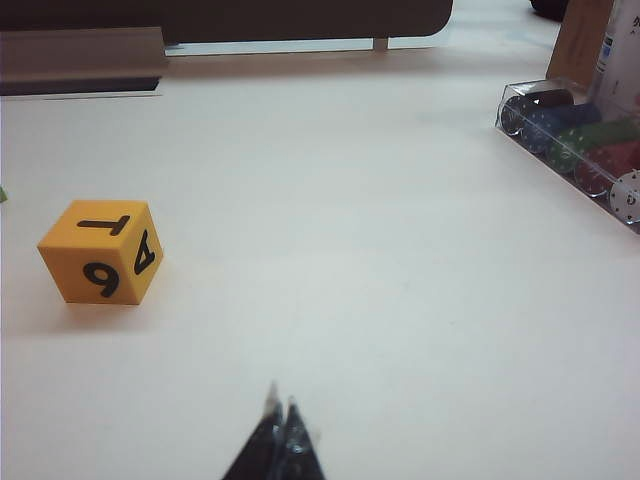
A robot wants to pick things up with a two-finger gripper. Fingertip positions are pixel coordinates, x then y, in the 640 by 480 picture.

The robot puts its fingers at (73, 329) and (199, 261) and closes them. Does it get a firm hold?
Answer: No

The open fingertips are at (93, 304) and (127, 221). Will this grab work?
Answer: Yes

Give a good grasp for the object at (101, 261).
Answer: [[46, 289], [166, 231]]

